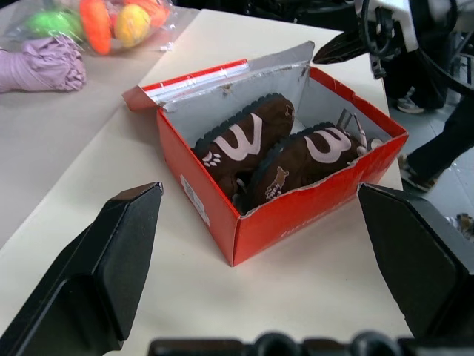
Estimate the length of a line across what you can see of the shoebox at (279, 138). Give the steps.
Actual size ≈ 18.9 cm
Edge pixels: (231, 63), (327, 213)
Apparent size = √((327 − 231)² + (213 − 63)²) = 178 px
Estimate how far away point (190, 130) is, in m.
0.281
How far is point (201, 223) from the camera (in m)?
0.270
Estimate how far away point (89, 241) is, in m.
0.065
